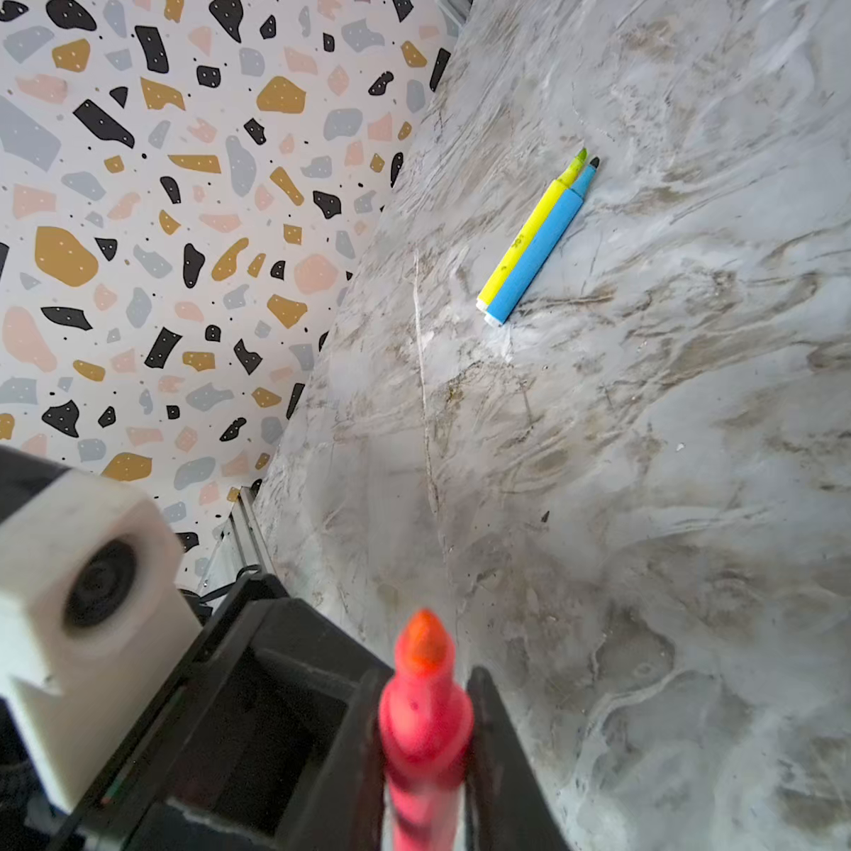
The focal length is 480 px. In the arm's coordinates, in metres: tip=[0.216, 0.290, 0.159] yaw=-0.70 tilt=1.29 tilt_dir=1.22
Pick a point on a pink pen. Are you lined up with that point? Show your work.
Pink pen: at (424, 704)
Where the gripper would land if lowered straight down: (731, 741)
Error right in the image ≈ 0.025 m (measured in the arm's xy plane; from this camera angle, the point appears left of the landing spot)
Error up in the image ≈ -0.006 m (measured in the arm's xy plane; from this camera angle, the point appears above the landing spot)
Image right, in the arm's axes = (cos(yaw), sin(yaw)) = (cos(-0.70), sin(-0.70)) = (0.765, -0.644)
Image up, in the arm's axes = (-sin(yaw), cos(yaw)) = (0.644, 0.765)
Move = error right × image right + error up × image up = 0.025 × (0.765, -0.644) + (-0.006) × (0.644, 0.765) = (0.015, -0.021) m
Target = tip + move = (0.216, 0.290) + (0.015, -0.021) = (0.231, 0.269) m
Distance to move = √(0.015² + (-0.021)²) = 0.026 m
Lined up (within 0.02 m)? 0.026 ≥ 0.02, so no
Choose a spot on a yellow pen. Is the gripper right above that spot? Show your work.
Yellow pen: at (561, 184)
Where the gripper would land if lowered straight down: (731, 741)
Error right in the image ≈ 0.015 m (measured in the arm's xy plane; from this camera angle, the point appears left of the landing spot)
Error up in the image ≈ 0.307 m
Image right, in the arm's axes = (cos(yaw), sin(yaw)) = (cos(-0.70), sin(-0.70)) = (0.765, -0.644)
Image up, in the arm's axes = (-sin(yaw), cos(yaw)) = (0.644, 0.765)
Move = error right × image right + error up × image up = 0.015 × (0.765, -0.644) + 0.307 × (0.644, 0.765) = (0.209, 0.225) m
Target = tip + move = (0.216, 0.290) + (0.209, 0.225) = (0.425, 0.515) m
Distance to move = √(0.209² + 0.225²) = 0.307 m
Lined up (within 0.02 m)? 0.307 ≥ 0.02, so no
